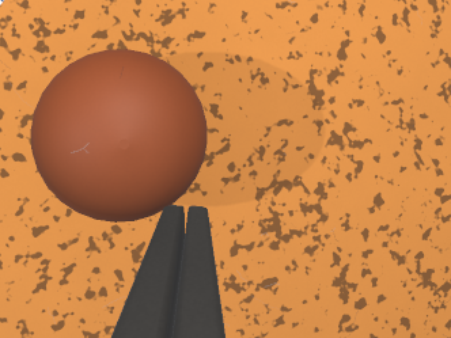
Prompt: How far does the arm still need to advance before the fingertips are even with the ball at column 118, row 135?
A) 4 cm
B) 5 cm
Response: B

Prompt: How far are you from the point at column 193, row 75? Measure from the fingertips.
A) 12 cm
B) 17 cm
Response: A

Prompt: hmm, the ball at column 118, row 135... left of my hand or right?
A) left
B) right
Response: A

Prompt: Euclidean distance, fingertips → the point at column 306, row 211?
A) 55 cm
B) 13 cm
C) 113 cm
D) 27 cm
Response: B

